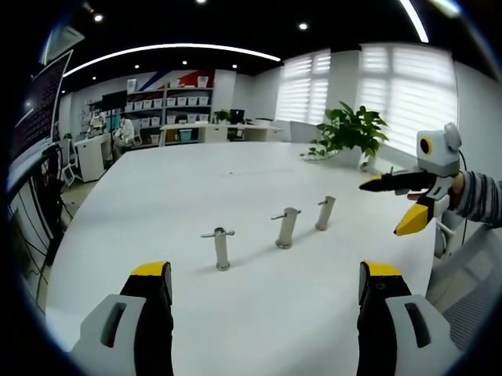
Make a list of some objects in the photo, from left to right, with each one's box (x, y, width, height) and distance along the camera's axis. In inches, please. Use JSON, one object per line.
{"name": "white desk", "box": [46, 143, 389, 233], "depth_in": 9.7}
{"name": "white storage bin", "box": [143, 99, 9, 11], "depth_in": 132.8}
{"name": "white storage bin", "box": [151, 117, 9, 10], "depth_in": 145.3}
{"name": "white desk", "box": [159, 123, 123, 23], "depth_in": 101.9}
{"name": "white storage bin", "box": [166, 98, 10, 9], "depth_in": 144.5}
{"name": "white storage bin", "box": [166, 116, 10, 9], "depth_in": 152.7}
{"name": "white storage bin", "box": [187, 114, 11, 10], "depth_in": 163.2}
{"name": "white storage bin", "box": [198, 96, 11, 10], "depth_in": 162.9}
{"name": "white storage bin", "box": [198, 76, 11, 12], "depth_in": 153.9}
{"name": "white window blind", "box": [275, 50, 55, 75], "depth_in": 122.4}
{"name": "green potted plant", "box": [306, 102, 82, 66], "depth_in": 29.0}

